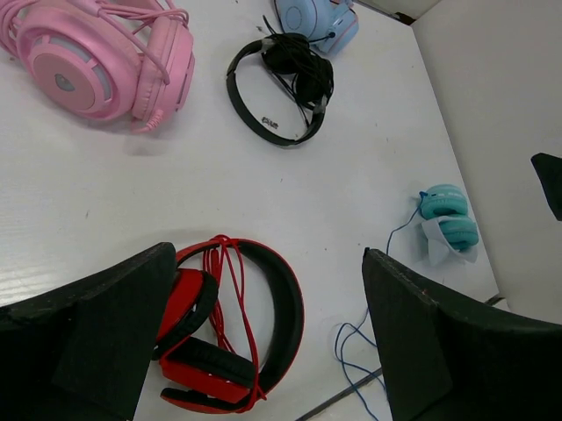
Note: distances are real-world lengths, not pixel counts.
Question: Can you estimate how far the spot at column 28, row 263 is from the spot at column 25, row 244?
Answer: About 0.017 meters, straight-line.

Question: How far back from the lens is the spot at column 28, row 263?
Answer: It's about 0.292 meters away.

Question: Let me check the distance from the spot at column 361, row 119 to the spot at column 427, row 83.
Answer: They're about 0.336 meters apart.

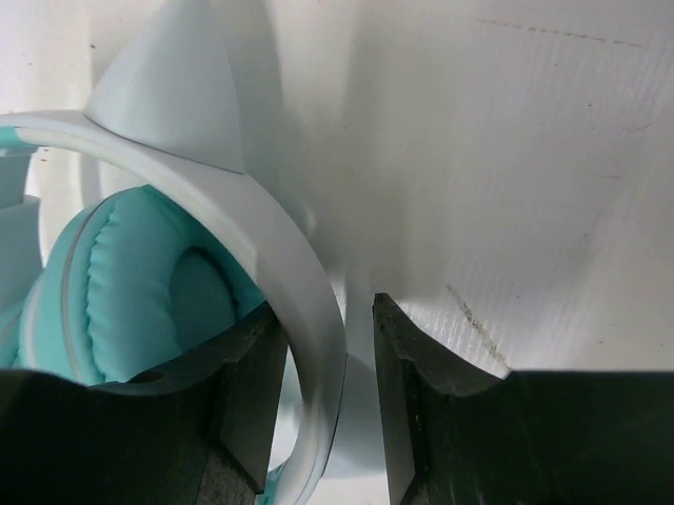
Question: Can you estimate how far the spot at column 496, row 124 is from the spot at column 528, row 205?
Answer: About 0.027 meters, straight-line.

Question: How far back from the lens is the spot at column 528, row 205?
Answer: It's about 0.130 meters away.

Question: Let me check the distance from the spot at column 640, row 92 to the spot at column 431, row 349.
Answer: They're about 0.093 meters apart.

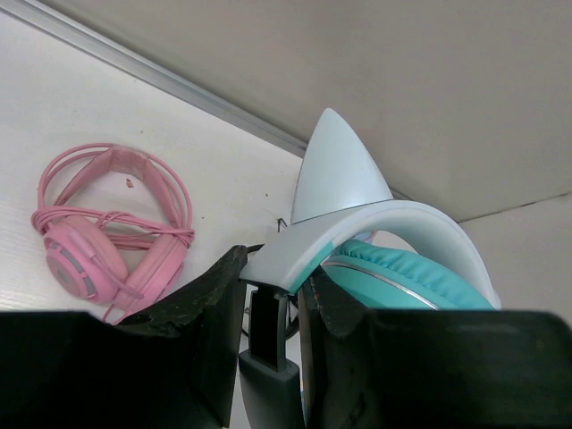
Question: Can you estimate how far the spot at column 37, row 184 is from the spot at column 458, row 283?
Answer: About 0.476 meters, straight-line.

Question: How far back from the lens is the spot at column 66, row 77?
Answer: It's about 0.478 meters away.

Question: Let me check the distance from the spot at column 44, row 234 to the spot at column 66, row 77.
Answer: They're about 0.242 meters apart.

